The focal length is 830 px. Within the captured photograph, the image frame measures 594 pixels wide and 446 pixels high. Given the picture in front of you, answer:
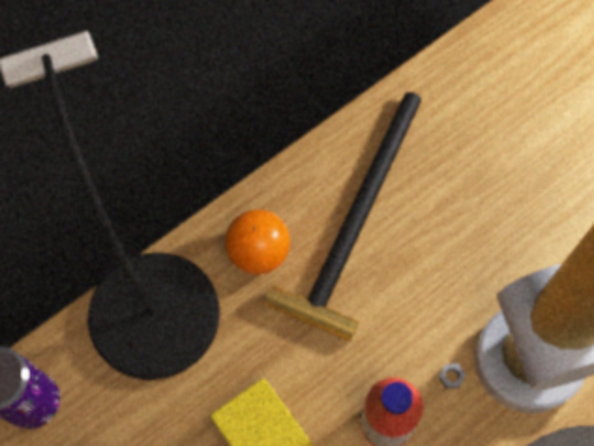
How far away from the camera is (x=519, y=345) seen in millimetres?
818

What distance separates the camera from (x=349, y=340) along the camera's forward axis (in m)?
0.954

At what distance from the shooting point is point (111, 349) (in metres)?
0.956

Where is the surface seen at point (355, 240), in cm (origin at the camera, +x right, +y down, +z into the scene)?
(7.0, 2.2, 100.2)

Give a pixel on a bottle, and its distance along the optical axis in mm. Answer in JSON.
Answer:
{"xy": [390, 413], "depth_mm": 803}

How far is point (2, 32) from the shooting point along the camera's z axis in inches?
75.05

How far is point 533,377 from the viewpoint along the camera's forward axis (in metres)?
0.803

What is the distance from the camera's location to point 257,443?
888mm

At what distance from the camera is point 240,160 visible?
69.17 inches

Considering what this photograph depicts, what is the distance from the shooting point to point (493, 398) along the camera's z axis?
934mm
